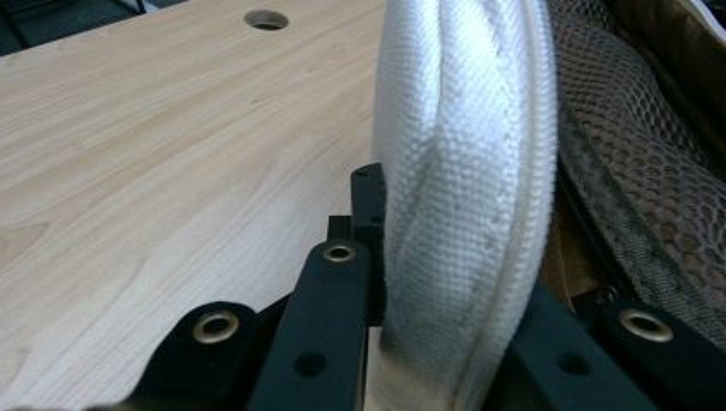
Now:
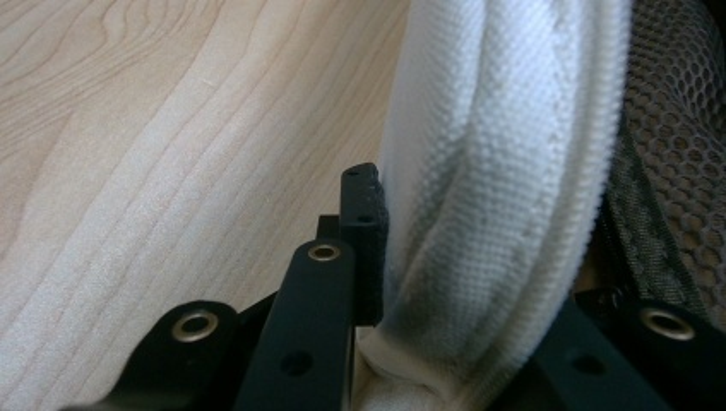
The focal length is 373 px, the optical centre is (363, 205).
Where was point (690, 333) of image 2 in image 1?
on the gripper
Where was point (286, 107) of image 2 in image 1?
hidden
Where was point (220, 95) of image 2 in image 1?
hidden
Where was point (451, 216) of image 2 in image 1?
moved
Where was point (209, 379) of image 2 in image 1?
on the gripper
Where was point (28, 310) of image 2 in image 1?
hidden
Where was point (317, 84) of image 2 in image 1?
hidden
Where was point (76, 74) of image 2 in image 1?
hidden
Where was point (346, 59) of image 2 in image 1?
hidden
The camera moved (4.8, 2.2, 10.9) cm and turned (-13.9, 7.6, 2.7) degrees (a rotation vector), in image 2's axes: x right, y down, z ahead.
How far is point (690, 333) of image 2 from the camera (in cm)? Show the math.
Match in image 1: it moves with the camera, so can't triangulate
Depth ≈ 5.9 cm
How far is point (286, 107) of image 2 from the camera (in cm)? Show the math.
Match in image 1: hidden, so can't triangulate
Depth ≈ 14.9 cm
